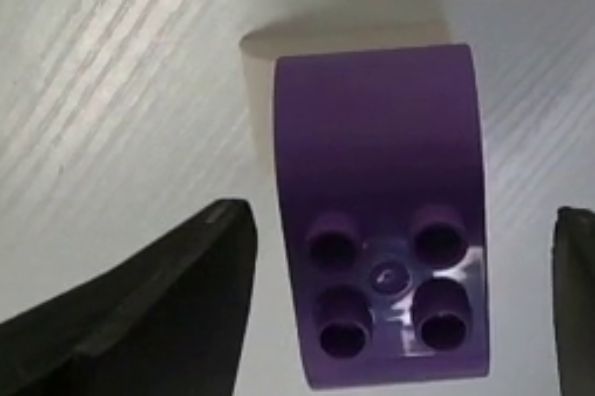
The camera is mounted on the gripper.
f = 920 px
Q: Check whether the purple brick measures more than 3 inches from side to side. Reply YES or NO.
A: NO
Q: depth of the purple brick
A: The purple brick sits about 5.5 inches away.
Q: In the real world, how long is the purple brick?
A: It's 2.1 inches long.
